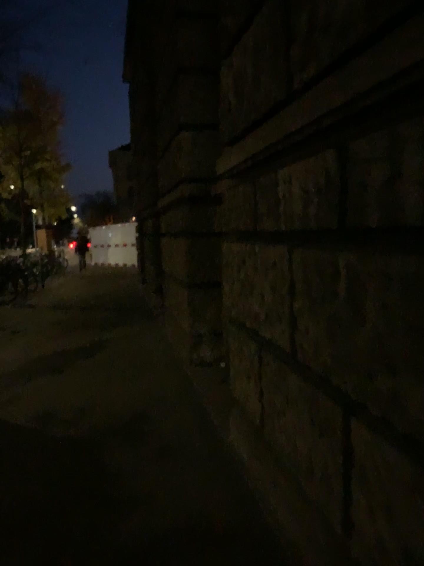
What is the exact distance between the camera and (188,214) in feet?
15.2

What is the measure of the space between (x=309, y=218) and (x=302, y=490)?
3.58 feet

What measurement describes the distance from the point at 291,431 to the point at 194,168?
3066mm

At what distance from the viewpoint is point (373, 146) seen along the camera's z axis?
4.12 ft

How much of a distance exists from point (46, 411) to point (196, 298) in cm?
179

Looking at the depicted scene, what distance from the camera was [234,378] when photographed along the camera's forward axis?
2852 mm

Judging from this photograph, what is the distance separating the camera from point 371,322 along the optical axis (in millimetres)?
1307

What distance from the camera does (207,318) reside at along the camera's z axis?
4.80m

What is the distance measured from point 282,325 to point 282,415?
40 centimetres

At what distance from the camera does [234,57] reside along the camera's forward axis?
2.52 meters

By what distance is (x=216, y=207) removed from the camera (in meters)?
4.34

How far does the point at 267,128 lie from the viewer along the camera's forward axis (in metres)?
1.87

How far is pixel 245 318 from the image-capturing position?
262 cm

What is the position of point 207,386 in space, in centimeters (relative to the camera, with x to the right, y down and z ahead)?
(-3, 93, 402)

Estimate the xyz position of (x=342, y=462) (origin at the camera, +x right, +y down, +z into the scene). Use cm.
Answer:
(42, 60, 153)

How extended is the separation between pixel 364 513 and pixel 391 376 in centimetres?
48

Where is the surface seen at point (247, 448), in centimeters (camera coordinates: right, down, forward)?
(20, 97, 267)

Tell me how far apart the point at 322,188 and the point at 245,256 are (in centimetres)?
105
